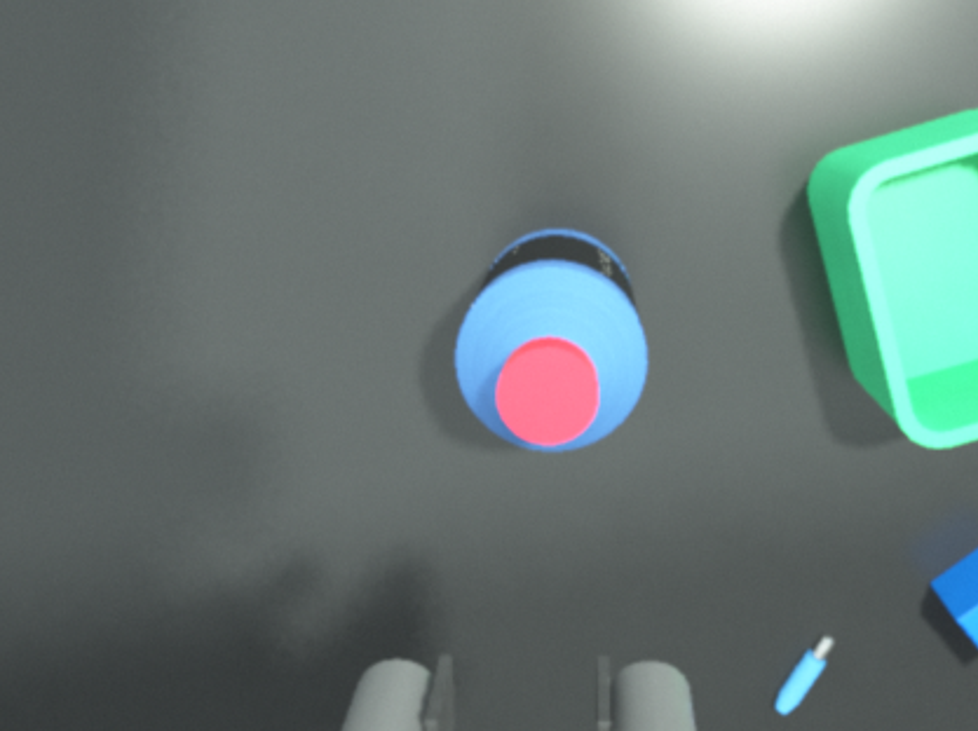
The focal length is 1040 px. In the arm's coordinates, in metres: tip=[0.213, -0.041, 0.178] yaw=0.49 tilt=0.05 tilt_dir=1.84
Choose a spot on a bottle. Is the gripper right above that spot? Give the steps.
Bottle: pixel (552, 343)
Going straight down, the gripper lands at: (550, 409)
Error right in the picture ≈ 0.001 m
Error up in the picture ≈ 0.019 m
Picture right, in the arm's axes = (cos(yaw), sin(yaw)) = (cos(0.49), sin(0.49)) = (0.882, 0.471)
Picture up, in the arm's axes = (-sin(yaw), cos(yaw)) = (-0.471, 0.882)
Move = error right × picture right + error up × picture up = 0.001 × (0.882, 0.471) + 0.019 × (-0.471, 0.882) = (-0.008, 0.017) m
New position = tip + move = (0.213, -0.041) + (-0.008, 0.017) = (0.205, -0.024) m
Length of the move = √((-0.008)² + 0.017²) = 0.019 m
Lined up (within 0.02 m)? 0.019 < 0.02, so yes
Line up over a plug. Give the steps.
Plug: pixel (803, 675)
Going straight down, the gripper lands at: (550, 409)
Error right in the picture ≈ 0.111 m
Error up in the picture ≈ -0.164 m
Picture right, in the arm's axes = (cos(yaw), sin(yaw)) = (cos(0.49), sin(0.49)) = (0.882, 0.471)
Picture up, in the arm's axes = (-sin(yaw), cos(yaw)) = (-0.471, 0.882)
Move = error right × picture right + error up × picture up = 0.111 × (0.882, 0.471) + (-0.164) × (-0.471, 0.882) = (0.175, -0.092) m
New position = tip + move = (0.213, -0.041) + (0.175, -0.092) = (0.388, -0.133) m
Length of the move = √(0.175² + (-0.092)²) = 0.198 m
Lined up already (within 0.02 m)? 0.198 ≥ 0.02, so no
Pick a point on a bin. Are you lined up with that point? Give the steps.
Bin: pixel (974, 272)
Going straight down, the gripper lands at: (550, 409)
Error right in the picture ≈ 0.172 m
Error up in the picture ≈ 0.019 m
Picture right, in the arm's axes = (cos(yaw), sin(yaw)) = (cos(0.49), sin(0.49)) = (0.882, 0.471)
Picture up, in the arm's axes = (-sin(yaw), cos(yaw)) = (-0.471, 0.882)
Move = error right × picture right + error up × picture up = 0.172 × (0.882, 0.471) + 0.019 × (-0.471, 0.882) = (0.143, 0.098) m
New position = tip + move = (0.213, -0.041) + (0.143, 0.098) = (0.356, 0.057) m
Length of the move = √(0.143² + 0.098²) = 0.173 m
Lined up (within 0.02 m)? 0.173 ≥ 0.02, so no
